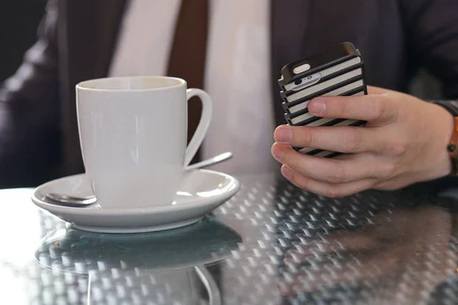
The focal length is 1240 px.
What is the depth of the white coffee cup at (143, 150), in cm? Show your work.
Endpoints: (76, 114), (211, 114)
Actual size ≈ 10.6 cm
Size in the image = 211 - 76 = 135 px
Depth = focal length × actual size / size in the image = 1240 × 10.6 / 135 = 97.4 cm
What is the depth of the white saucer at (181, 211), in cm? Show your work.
Endpoints: (31, 197), (239, 189)
Actual size ≈ 16.2 cm
Size in the image = √((239 - 31)² + (197 - 189)²) = 208 px
Depth = focal length × actual size / size in the image = 1240 × 16.2 / 208 = 96.6 cm
